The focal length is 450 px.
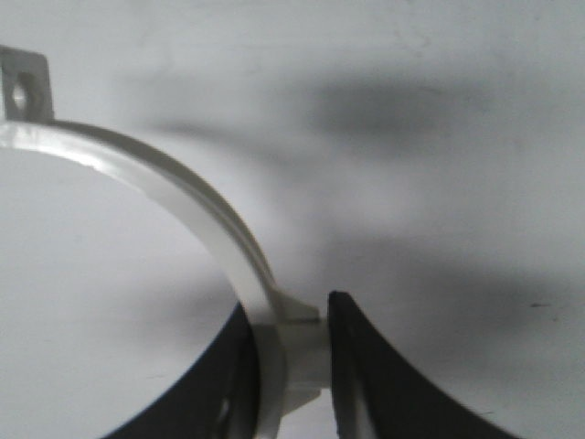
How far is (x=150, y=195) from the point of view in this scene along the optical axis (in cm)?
9.7

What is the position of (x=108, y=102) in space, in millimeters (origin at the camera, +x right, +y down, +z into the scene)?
(-64, -37, 160)

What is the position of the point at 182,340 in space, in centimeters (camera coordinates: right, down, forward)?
(-4.2, 5.1, 17.5)

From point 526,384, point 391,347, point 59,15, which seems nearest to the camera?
point 391,347

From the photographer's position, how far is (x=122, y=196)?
165 millimetres

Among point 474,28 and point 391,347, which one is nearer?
point 391,347

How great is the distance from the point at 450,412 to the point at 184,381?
4.2 centimetres

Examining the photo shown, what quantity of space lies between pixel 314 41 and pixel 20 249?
13.1cm

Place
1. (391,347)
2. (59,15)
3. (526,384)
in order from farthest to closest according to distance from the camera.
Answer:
(526,384) > (59,15) > (391,347)

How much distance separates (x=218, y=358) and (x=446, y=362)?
13.0 cm

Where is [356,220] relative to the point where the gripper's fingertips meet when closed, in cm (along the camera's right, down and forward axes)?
(2.2, -2.7, 5.5)

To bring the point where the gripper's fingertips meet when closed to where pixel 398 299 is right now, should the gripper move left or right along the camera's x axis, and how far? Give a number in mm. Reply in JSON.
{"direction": "right", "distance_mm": 40}

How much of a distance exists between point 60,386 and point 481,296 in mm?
168

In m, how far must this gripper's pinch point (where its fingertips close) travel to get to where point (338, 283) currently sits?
0.061

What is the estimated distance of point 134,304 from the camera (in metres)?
0.172

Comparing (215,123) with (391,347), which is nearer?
(391,347)

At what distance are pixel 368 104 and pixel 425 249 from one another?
59 millimetres

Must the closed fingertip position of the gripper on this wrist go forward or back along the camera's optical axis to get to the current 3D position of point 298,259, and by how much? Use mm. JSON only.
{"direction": "forward", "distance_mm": 56}

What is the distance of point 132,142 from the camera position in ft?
0.345

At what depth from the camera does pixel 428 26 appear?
0.530ft

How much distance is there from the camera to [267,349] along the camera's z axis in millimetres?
87

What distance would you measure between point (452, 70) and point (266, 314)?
118 mm

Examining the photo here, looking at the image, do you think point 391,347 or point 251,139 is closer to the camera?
point 391,347

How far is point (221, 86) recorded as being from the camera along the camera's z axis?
161mm

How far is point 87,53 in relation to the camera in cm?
15.7

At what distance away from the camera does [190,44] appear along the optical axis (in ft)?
0.520

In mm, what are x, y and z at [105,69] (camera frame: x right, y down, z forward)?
(-64, -49, 158)
